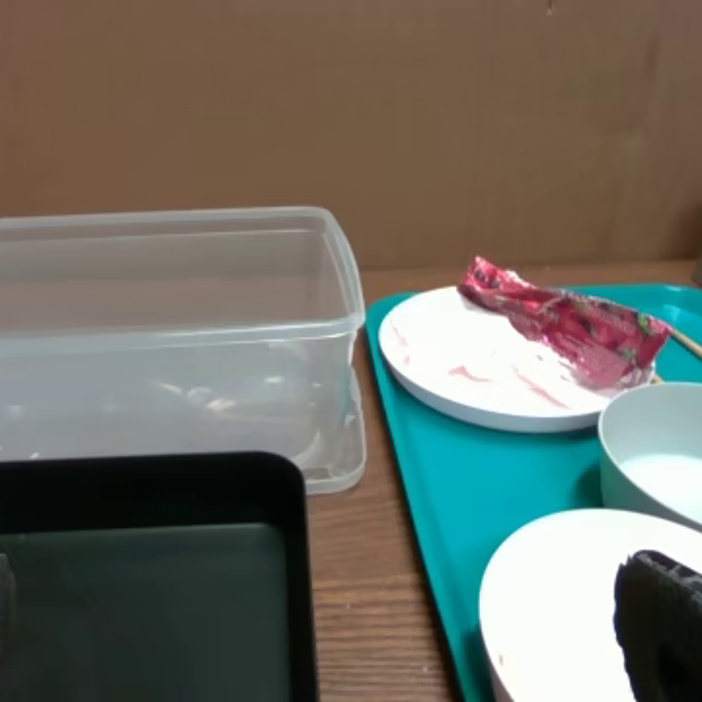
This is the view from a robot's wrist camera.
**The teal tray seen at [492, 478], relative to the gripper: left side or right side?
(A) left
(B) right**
(B) right

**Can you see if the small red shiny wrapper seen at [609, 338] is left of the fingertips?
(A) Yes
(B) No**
(B) No

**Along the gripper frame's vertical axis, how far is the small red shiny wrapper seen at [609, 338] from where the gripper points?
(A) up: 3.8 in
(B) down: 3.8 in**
(B) down: 3.8 in

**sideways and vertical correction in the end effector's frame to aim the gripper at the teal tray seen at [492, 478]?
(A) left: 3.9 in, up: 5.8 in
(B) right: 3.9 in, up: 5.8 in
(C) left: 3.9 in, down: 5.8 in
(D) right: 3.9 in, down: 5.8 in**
(D) right: 3.9 in, down: 5.8 in

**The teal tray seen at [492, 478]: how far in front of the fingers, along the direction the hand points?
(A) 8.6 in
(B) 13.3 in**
(A) 8.6 in

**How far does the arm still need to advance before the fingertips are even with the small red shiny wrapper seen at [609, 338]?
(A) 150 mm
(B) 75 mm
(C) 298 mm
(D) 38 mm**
(C) 298 mm

